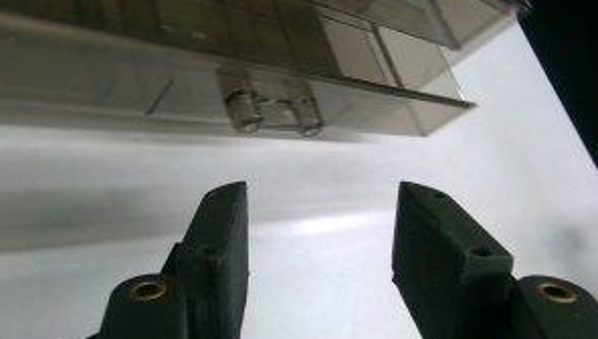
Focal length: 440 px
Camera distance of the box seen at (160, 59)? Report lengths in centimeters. 13.9
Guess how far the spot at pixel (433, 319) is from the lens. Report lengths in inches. 3.3
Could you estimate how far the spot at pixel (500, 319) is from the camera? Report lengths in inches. 2.9
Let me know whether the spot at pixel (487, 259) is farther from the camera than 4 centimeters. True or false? true
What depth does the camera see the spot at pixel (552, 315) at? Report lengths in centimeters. 6.3
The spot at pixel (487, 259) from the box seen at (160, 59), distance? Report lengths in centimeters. 11.2
